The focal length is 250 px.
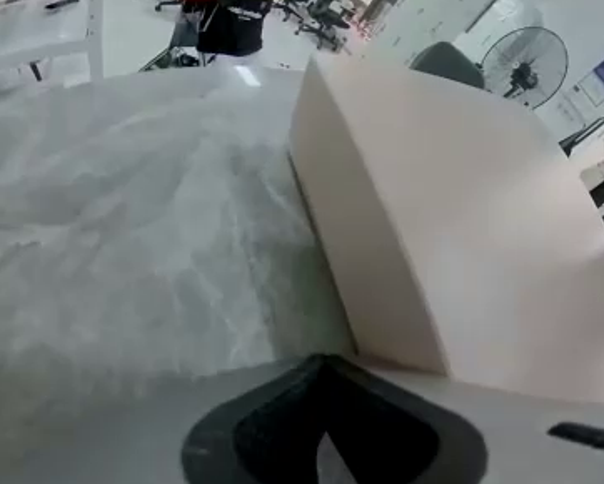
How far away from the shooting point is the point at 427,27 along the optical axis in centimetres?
198.7

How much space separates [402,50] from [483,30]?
91.4 centimetres

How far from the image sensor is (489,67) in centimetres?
174.8

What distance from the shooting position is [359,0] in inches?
116.69

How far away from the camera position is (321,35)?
2.975 metres

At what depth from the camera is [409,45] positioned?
7.298 ft

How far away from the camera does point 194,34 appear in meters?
1.110

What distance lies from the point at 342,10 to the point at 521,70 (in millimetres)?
2584

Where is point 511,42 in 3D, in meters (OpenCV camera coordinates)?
(1.961, -1.892, 1.514)

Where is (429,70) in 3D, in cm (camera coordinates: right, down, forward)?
(62.6, -85.3, 100.6)

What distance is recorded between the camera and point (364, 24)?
3.060 meters

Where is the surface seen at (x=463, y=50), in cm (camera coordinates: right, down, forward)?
(158.8, -191.5, 183.8)

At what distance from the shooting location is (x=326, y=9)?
8.289ft

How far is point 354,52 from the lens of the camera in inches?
110.18
